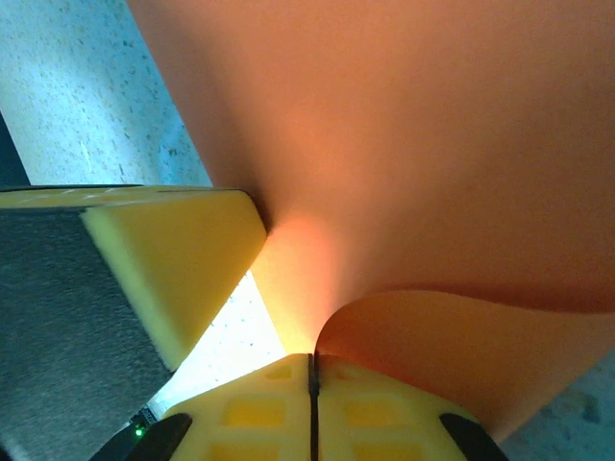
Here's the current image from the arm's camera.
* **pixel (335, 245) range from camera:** 3 inches
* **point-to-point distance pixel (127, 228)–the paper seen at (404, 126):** 2 inches
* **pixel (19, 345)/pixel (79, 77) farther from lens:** Pixel (79, 77)
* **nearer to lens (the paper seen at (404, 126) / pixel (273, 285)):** The paper seen at (404, 126)
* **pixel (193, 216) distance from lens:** 3 inches
